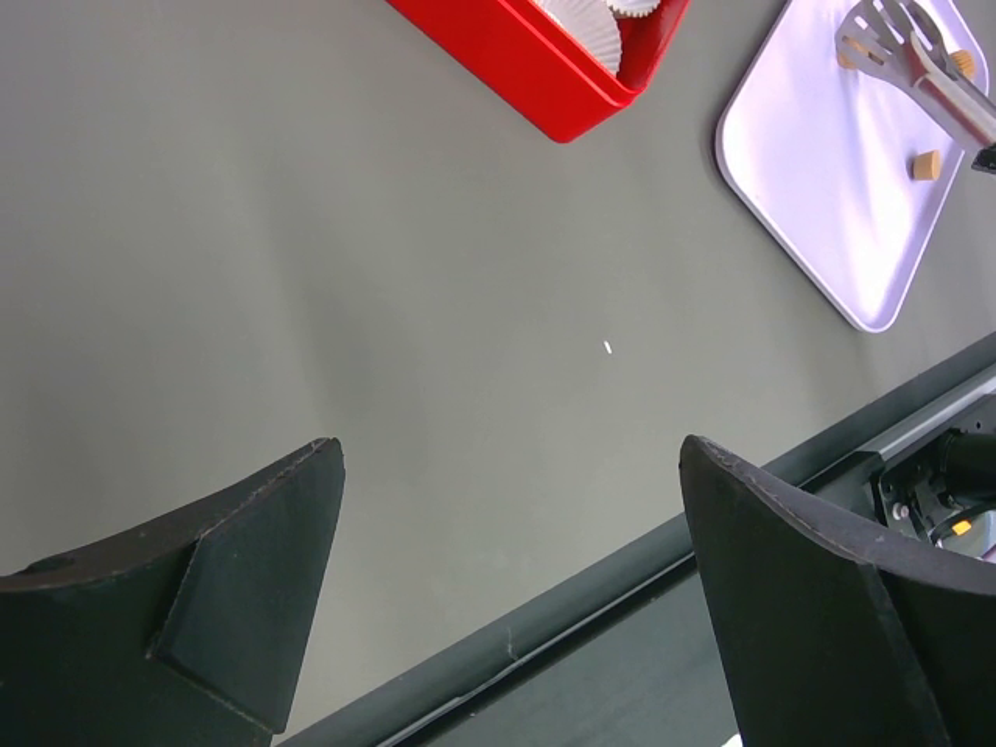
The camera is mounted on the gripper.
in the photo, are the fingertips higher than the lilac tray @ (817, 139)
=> no
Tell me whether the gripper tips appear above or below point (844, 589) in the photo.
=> above
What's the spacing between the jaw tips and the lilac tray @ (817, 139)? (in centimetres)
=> roughly 42.8 cm
